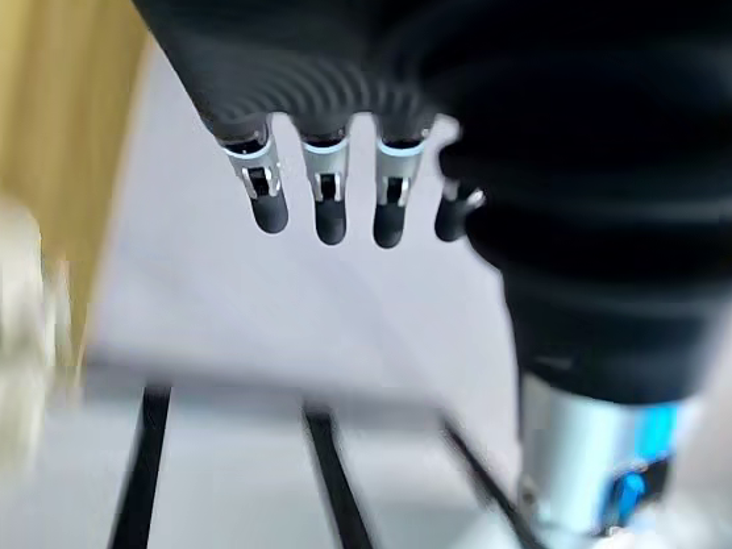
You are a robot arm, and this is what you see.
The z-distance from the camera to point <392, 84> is seven centimetres.
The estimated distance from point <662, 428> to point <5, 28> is thirty-seven centimetres.
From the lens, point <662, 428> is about seven centimetres away.
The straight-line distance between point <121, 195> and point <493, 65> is thirty-eight centimetres.
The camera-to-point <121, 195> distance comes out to thirty-six centimetres.
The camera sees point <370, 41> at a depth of six centimetres.
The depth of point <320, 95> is seven centimetres.
